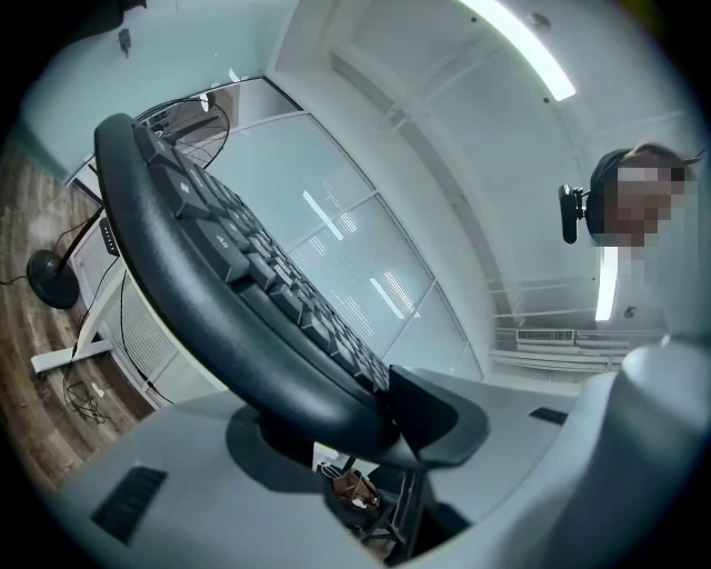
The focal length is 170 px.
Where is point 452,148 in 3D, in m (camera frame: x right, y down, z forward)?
(1.066, -1.525, 1.395)

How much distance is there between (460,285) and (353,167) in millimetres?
1765

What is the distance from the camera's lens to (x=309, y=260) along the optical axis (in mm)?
1075

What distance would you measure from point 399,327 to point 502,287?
209.7 centimetres

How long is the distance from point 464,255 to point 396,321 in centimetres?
147.3

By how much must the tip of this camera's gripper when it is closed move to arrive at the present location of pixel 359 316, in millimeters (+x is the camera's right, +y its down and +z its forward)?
(15, 169, 1108)

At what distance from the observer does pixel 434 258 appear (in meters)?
1.666

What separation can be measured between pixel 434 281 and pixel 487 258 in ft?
4.069

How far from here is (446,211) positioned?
1890mm

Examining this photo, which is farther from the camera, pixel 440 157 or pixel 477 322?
pixel 477 322

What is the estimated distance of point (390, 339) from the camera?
1.332 meters

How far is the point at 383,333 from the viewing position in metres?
1.305

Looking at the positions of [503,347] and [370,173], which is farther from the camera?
[503,347]

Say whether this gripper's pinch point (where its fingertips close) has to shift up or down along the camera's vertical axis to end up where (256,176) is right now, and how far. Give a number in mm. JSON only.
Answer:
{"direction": "up", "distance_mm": 797}

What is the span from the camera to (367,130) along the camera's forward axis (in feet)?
4.602

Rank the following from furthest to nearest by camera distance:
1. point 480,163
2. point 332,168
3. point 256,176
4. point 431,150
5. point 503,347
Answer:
point 503,347, point 431,150, point 480,163, point 332,168, point 256,176

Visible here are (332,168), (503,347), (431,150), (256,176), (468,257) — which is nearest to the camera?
(256,176)

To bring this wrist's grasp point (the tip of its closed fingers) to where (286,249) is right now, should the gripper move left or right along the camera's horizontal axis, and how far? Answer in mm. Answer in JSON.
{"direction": "left", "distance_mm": 449}

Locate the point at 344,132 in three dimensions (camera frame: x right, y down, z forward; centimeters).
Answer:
(-10.6, -145.2, 126.1)

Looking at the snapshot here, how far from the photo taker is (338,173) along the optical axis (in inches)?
48.18

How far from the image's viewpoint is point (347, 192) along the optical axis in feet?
4.108

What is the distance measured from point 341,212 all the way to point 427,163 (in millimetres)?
1535

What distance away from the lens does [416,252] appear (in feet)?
5.172

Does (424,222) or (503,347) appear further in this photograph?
(503,347)

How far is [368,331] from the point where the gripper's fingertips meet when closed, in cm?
117.1

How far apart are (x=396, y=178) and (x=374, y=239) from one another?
30.09 inches

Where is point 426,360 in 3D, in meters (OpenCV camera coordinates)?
(0.690, 0.740, 1.513)
